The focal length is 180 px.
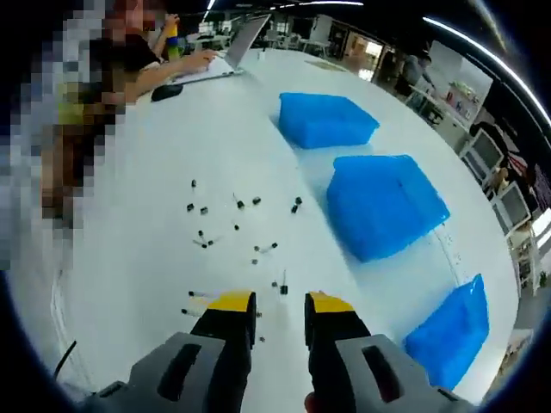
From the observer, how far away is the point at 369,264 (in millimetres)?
188

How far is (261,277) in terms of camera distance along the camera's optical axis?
16.8cm

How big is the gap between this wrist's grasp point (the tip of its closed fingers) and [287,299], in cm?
4.5

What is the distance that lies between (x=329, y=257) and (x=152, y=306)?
197mm

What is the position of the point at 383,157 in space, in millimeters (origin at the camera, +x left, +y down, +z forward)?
(-148, -73, 222)

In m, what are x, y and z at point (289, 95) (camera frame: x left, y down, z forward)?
(-0.020, -0.212, 0.295)

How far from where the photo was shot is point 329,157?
281mm

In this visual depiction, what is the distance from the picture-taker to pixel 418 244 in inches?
8.25

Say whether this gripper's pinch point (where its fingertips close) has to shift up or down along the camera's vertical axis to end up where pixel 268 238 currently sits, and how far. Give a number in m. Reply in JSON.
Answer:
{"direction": "up", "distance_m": 0.023}

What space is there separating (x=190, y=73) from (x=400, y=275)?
2.724 feet

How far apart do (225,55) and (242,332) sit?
0.98 m

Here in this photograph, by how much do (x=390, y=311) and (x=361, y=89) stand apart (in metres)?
0.80

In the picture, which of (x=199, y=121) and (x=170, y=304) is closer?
(x=170, y=304)

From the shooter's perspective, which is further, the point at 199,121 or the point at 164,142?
the point at 199,121

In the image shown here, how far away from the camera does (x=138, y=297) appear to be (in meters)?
0.13

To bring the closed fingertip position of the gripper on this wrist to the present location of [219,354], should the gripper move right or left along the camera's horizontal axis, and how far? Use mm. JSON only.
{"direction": "left", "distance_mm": 33}

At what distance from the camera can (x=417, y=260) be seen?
19.6 cm

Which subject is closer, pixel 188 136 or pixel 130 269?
pixel 130 269

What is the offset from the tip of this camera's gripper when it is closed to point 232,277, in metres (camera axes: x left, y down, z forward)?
(0.057, 0.012, 0.037)

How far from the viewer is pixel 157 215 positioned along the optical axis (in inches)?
7.39

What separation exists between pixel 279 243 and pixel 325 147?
0.636 feet

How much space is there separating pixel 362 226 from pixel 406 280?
0.353 ft

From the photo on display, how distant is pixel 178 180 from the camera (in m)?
0.22

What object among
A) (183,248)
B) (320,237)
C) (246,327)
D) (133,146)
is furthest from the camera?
(133,146)

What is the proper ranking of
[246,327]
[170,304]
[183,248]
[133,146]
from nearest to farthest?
[246,327] → [170,304] → [183,248] → [133,146]

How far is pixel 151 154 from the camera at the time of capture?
244mm

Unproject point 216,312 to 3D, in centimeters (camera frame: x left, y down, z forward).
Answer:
(3.1, 5.2, 7.6)
